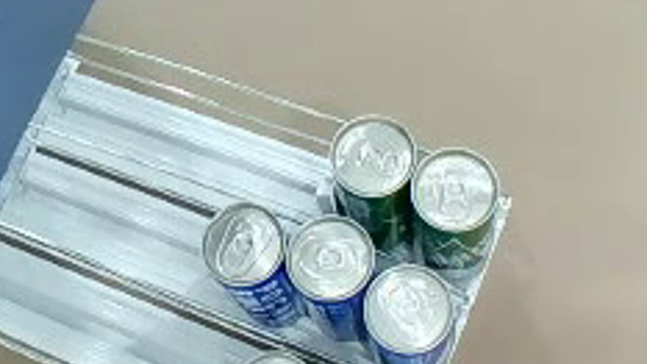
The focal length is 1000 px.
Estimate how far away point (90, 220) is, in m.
0.76
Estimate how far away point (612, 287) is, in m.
0.67
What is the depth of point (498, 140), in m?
0.71
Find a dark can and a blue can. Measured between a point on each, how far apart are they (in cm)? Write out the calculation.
Dark can: pixel (245, 237), depth ≈ 58.7 cm
Blue can: pixel (406, 298), depth ≈ 55.3 cm
Difference across the image ≈ 9.6 cm
Depth difference = 58.7 − 55.3 = 3.4 cm
Straight-line distance = √(difference across the image² + depth difference²) = √(9.6² + 3.4²) = 10.2 cm
